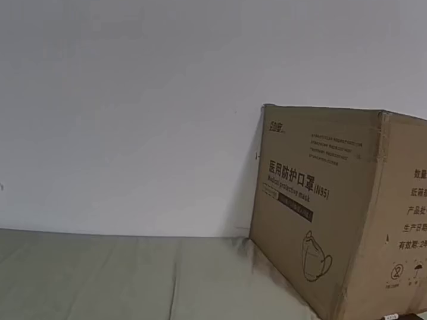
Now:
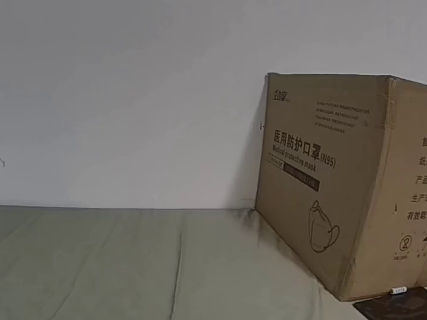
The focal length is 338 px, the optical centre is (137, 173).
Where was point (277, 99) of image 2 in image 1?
[272, 130]
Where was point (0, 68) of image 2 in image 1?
[2, 92]
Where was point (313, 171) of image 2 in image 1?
[307, 201]
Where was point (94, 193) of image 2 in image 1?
[91, 219]
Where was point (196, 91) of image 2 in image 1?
[194, 122]
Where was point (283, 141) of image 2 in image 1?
[278, 171]
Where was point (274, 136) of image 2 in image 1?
[269, 166]
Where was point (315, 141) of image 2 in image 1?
[310, 172]
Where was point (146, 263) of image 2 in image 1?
[141, 290]
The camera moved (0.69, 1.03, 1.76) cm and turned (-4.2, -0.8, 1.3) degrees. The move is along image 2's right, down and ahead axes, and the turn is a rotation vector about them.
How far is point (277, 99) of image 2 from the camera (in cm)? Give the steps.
Match in image 1: (272, 130)
Lens distortion: too large to triangulate
Depth by eye ≈ 103.1 cm
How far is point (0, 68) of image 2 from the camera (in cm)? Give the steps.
Match in image 1: (2, 92)
Lens distortion: too large to triangulate
Depth by eye ≈ 103.1 cm
